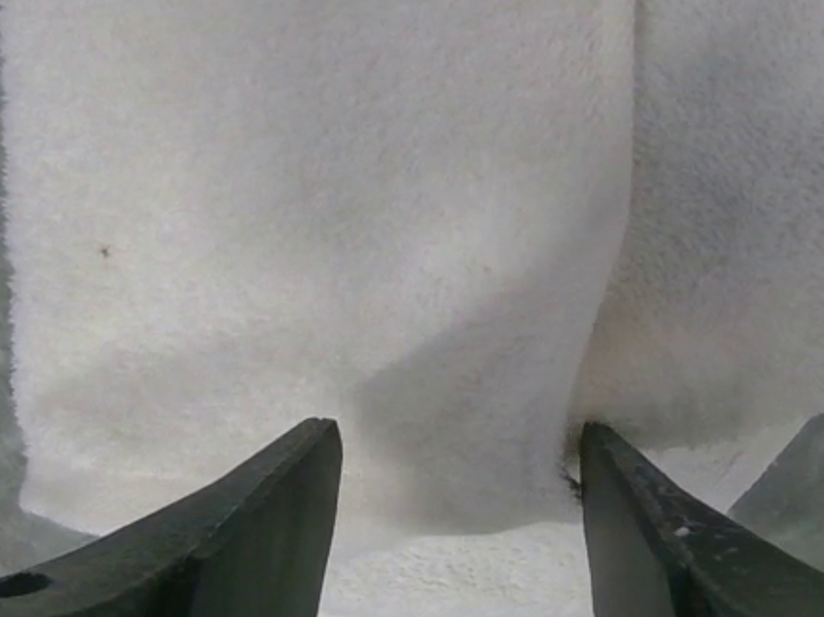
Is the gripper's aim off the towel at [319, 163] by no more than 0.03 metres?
No
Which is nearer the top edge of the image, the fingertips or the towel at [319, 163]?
The towel at [319, 163]
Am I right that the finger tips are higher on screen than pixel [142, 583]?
Yes
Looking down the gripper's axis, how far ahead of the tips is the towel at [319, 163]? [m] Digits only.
0.034
